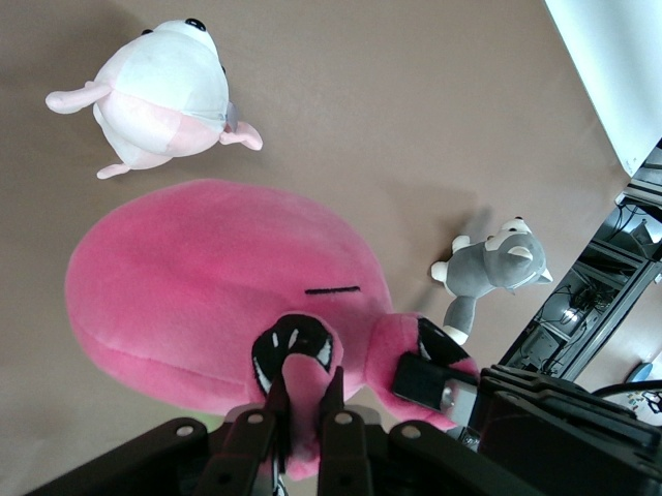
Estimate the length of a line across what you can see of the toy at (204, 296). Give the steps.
Actual span ≈ 16.2 cm
Endpoints: (66, 289), (391, 307)
Span in the image = sqrt((391 - 66)^2 + (307 - 289)^2) = 325 px
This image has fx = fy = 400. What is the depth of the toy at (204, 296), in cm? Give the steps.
Distance from the camera = focal length * actual span / span in the image = 400 * 16.2 / 325 = 19.9 cm
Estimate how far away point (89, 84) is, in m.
0.30
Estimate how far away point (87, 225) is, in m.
0.46
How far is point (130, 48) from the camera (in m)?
0.29
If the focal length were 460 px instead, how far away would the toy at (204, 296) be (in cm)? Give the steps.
Distance from the camera = focal length * actual span / span in the image = 460 * 16.2 / 325 = 22.9 cm
